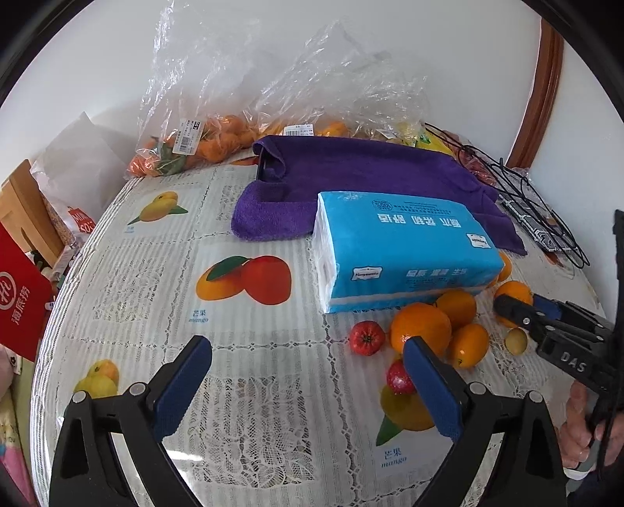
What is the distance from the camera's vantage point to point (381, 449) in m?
0.115

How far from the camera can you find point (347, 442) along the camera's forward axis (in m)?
0.120

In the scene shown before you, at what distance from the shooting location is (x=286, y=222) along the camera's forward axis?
21.7cm

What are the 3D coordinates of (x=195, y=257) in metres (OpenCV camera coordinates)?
(-0.110, -0.013, 0.214)

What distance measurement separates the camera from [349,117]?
0.354 metres

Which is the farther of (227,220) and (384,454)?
(227,220)

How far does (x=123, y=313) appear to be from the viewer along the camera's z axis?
0.548 ft

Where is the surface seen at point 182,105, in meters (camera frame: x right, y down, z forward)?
(-0.174, -0.227, 0.238)

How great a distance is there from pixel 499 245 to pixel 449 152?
236 millimetres

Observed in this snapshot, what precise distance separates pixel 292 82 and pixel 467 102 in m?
0.448

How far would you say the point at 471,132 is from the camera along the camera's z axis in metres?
0.454

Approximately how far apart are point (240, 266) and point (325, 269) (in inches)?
3.29

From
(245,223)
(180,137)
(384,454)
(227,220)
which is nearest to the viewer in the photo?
(384,454)

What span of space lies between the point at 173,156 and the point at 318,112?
0.799 ft

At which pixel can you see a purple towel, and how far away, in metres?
(351, 176), 0.326 metres

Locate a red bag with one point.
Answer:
(20, 300)

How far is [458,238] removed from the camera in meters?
0.164

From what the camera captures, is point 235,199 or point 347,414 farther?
point 235,199

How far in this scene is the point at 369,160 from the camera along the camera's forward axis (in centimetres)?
36.7
